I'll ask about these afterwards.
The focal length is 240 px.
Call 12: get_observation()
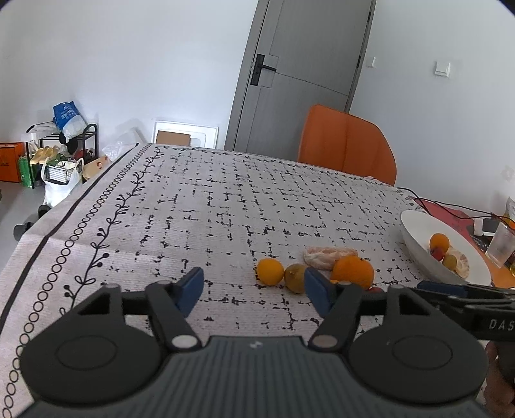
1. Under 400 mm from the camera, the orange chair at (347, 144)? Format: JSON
{"value": false}
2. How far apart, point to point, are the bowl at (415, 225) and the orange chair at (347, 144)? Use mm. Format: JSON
{"value_mm": 575}
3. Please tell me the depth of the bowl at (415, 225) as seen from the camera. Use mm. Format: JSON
{"value_mm": 352}
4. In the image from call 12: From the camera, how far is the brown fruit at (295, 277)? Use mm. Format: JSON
{"value_mm": 198}
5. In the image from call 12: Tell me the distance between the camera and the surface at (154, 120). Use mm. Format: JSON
{"value_mm": 1497}
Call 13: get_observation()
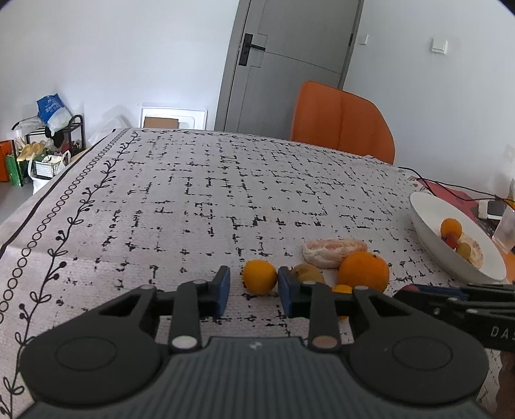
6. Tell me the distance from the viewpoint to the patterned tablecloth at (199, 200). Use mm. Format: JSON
{"value_mm": 238}
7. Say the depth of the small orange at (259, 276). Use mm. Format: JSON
{"value_mm": 156}
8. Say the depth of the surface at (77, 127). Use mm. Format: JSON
{"value_mm": 1251}
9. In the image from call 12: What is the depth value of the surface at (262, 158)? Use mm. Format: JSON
{"value_mm": 525}
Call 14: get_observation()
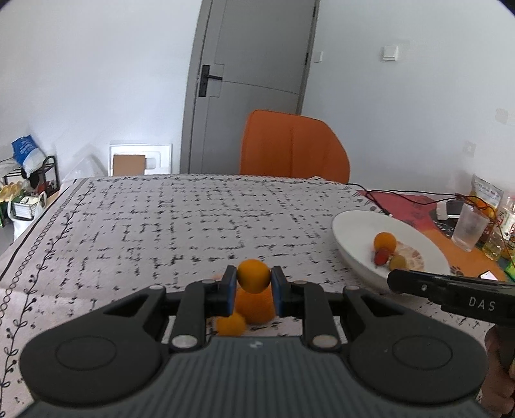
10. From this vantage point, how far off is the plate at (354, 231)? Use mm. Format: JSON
{"value_mm": 357}
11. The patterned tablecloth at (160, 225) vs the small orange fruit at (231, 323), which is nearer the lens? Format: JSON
{"value": "small orange fruit"}
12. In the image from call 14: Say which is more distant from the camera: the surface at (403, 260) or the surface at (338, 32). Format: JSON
{"value": "surface at (338, 32)"}
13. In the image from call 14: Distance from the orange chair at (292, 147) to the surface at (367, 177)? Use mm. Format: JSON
{"value_mm": 530}
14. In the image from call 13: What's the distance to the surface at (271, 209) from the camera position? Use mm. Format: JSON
{"value_mm": 250}
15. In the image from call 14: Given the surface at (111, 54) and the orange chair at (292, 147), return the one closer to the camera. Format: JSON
{"value": "orange chair at (292, 147)"}
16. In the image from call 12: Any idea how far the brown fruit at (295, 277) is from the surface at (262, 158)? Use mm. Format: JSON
{"value_mm": 373}
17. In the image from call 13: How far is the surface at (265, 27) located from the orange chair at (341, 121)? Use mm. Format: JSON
{"value_mm": 1022}
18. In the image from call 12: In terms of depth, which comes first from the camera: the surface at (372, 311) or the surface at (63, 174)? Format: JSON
{"value": "surface at (372, 311)"}
